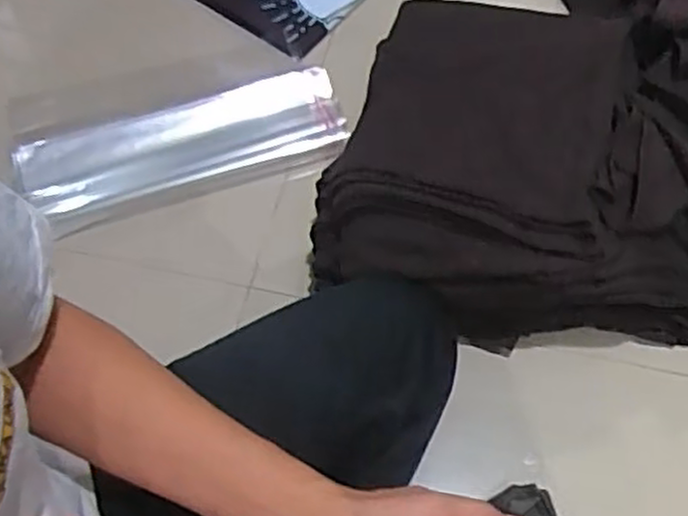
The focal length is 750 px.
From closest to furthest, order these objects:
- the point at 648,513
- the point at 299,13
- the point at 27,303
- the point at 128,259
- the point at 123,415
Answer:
the point at 27,303
the point at 123,415
the point at 648,513
the point at 128,259
the point at 299,13

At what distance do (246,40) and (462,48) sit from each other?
30.0cm

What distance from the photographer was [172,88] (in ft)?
3.086

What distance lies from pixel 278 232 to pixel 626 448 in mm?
430

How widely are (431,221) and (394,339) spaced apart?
12.0cm

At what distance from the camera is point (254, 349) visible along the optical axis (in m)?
0.670

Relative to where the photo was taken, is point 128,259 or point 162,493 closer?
point 162,493

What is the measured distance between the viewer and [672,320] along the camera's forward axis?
74.4cm

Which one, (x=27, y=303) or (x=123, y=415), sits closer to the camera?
(x=27, y=303)

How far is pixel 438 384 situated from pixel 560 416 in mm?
194

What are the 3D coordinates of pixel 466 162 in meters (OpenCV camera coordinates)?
(0.118, -0.092, 0.729)

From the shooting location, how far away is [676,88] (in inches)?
30.38

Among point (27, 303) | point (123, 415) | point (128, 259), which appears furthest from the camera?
point (128, 259)

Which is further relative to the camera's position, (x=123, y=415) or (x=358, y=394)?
(x=358, y=394)

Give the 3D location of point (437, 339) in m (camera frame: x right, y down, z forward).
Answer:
(0.083, 0.072, 0.669)

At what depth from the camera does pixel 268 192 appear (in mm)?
873

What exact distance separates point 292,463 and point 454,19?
1.891 feet

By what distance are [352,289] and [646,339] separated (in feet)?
1.099

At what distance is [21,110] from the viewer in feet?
2.992

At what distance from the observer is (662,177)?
722 mm

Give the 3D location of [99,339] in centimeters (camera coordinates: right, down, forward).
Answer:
(-16.9, 5.6, 52.4)

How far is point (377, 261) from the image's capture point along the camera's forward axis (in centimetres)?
70.7

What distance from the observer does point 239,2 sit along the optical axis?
39.41 inches
